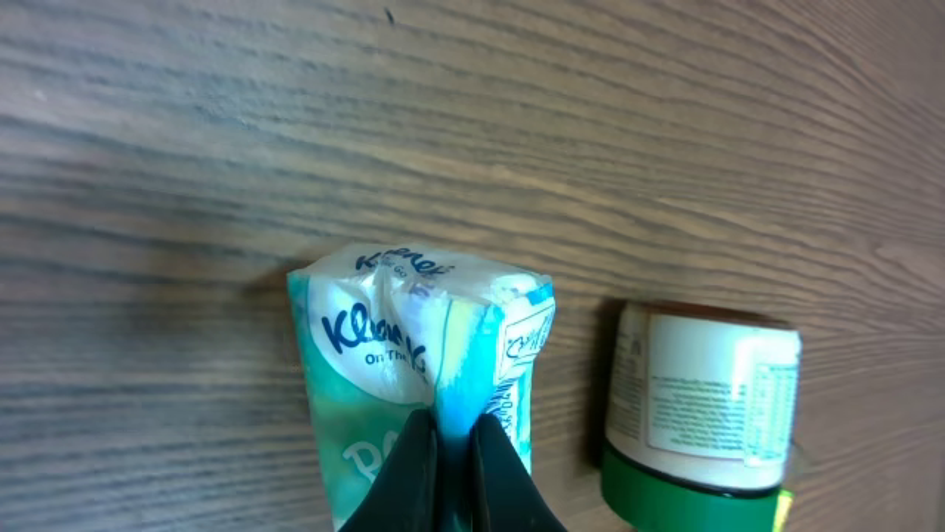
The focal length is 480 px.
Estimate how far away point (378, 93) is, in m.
0.15
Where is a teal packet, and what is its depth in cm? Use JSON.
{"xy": [424, 318], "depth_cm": 8.9}
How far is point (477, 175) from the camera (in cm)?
17.3
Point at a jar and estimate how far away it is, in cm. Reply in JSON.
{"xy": [703, 379], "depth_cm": 16.8}
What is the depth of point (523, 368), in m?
0.10
